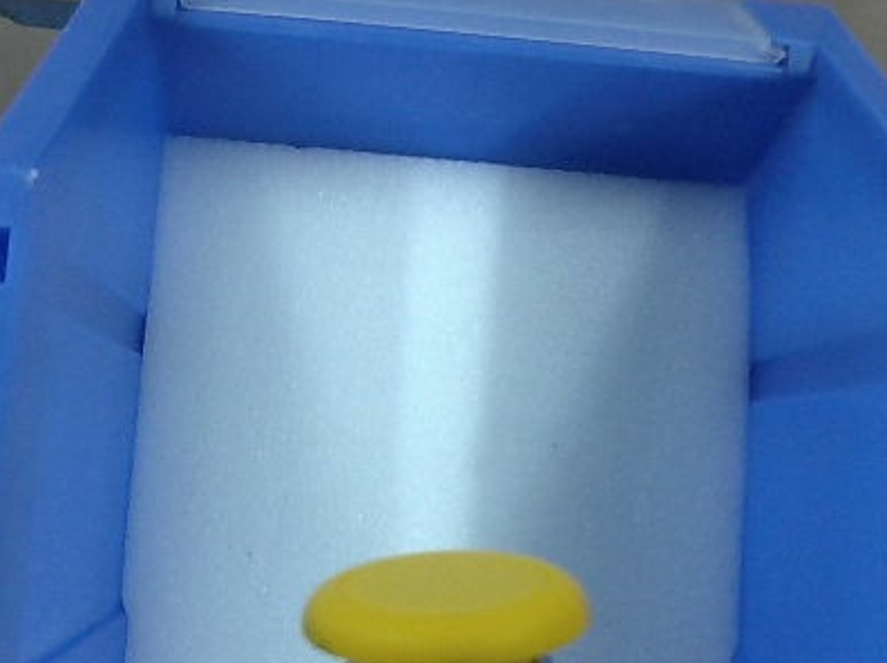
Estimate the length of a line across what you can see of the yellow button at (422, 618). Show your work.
Actual size ≈ 4.1 cm
Edges: (304, 618), (588, 618)
Size in the image = 588 - 304 = 284 px
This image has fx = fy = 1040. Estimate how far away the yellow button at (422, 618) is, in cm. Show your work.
Distance = focal length · actual size / size in the image = 1040 · 4.1 / 284 = 15.0 cm
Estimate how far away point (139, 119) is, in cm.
26.7
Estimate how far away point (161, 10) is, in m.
0.26
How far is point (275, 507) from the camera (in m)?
0.29
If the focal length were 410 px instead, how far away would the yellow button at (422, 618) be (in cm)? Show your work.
Distance = focal length · actual size / size in the image = 410 · 4.1 / 284 = 5.9 cm
